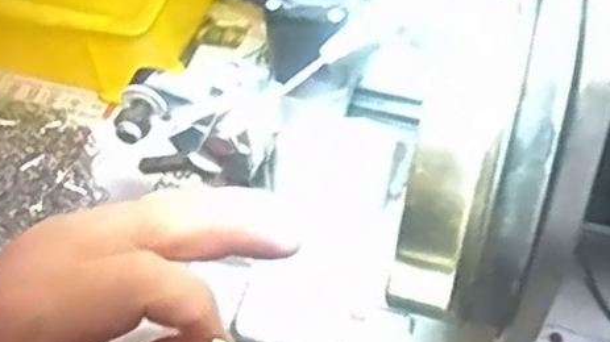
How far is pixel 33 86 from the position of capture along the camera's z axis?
529 millimetres

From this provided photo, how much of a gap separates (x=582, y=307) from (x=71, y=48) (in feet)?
1.01

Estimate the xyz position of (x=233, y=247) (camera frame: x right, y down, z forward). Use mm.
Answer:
(-24, 26, 294)

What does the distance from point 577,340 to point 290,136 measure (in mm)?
192

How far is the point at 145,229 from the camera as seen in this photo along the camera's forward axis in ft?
0.94

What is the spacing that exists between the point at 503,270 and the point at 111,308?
121 mm

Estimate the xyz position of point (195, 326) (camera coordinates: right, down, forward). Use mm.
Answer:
(-36, 51, 285)

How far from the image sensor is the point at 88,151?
1.634 feet

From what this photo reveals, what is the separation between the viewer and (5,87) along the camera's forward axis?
526mm

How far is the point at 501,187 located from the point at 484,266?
26 millimetres

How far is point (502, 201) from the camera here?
0.833 feet

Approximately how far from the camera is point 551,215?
0.876 ft

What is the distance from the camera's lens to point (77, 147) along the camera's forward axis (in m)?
0.49

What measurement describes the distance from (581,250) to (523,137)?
0.20 meters

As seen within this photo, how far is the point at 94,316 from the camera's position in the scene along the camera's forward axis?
0.27 metres

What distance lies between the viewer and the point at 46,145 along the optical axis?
19.19 inches

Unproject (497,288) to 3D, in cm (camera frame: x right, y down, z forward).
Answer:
(5.8, 3.6, 26.7)

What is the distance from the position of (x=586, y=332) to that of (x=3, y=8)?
341mm
